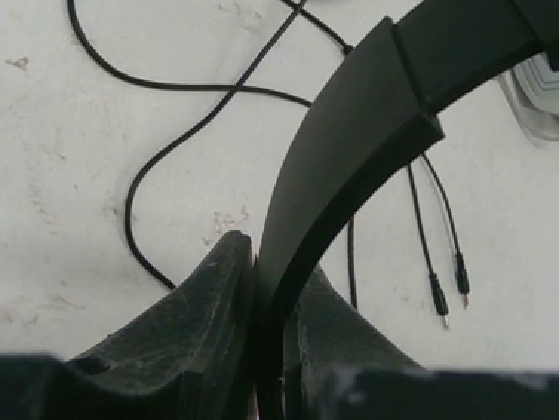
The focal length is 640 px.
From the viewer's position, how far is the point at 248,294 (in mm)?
110

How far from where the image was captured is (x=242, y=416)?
0.320 ft

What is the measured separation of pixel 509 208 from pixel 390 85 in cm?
55.0

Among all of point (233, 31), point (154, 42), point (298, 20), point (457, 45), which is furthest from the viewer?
point (298, 20)

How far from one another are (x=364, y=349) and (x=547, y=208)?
613mm

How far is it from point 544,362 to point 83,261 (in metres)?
0.453

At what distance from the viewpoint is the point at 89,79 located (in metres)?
0.356

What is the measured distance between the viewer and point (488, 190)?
0.578 meters

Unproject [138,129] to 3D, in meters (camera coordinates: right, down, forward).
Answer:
(-0.081, -0.047, 0.372)

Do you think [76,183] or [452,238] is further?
[452,238]

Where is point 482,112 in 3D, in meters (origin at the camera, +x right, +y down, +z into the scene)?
(0.188, -0.091, 0.585)

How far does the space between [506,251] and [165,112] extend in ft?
1.166

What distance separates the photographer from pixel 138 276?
0.363 metres

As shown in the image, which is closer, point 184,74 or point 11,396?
point 11,396

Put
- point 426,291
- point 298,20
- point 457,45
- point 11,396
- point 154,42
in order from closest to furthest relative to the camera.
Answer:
point 11,396 < point 457,45 < point 154,42 < point 298,20 < point 426,291

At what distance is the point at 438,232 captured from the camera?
0.529 meters

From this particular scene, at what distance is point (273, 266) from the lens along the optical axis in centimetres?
9.8

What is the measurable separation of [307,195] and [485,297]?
1.657 feet

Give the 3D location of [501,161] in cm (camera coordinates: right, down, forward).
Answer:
(21.0, -4.6, 59.7)

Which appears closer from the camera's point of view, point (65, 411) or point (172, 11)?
point (65, 411)

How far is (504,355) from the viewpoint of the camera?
1.854 feet

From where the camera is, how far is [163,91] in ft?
1.260

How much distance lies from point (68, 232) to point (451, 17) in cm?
29.4
